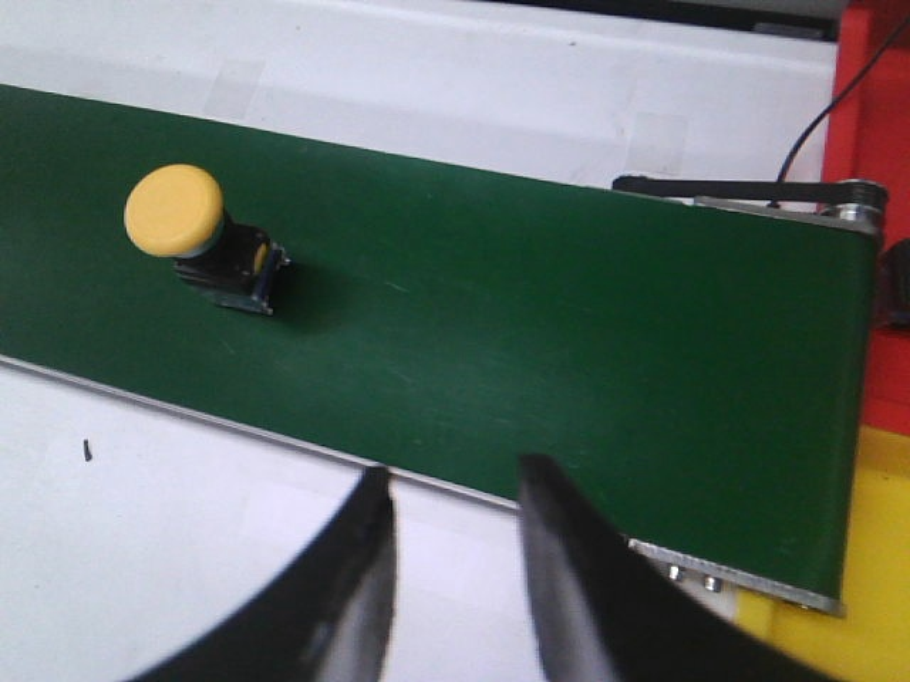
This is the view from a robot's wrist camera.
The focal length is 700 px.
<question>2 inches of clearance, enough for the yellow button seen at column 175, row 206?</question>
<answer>yes</answer>
